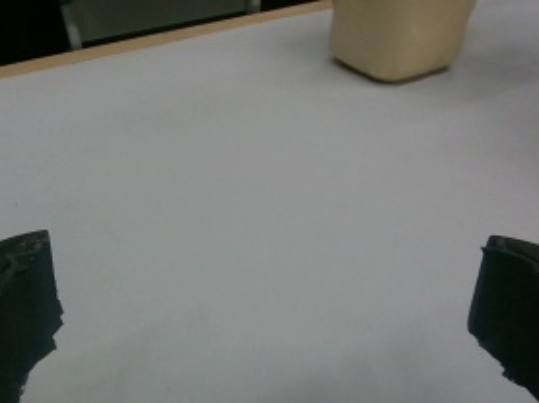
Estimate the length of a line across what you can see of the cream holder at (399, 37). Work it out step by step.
Actual size ~ 9.9 cm
Opposite edges: (329, 41), (464, 41)
Apparent size = 464 - 329 = 135 px
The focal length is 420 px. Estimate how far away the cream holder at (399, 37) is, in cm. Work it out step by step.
Distance from the camera = focal length * actual size / apparent size = 420 * 9.9 / 135 = 30.8 cm
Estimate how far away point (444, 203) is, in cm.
21.5
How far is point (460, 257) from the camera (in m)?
0.187
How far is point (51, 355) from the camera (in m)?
0.159
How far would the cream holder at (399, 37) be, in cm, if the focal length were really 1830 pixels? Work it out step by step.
Distance from the camera = focal length * actual size / apparent size = 1830 * 9.9 / 135 = 134.2 cm
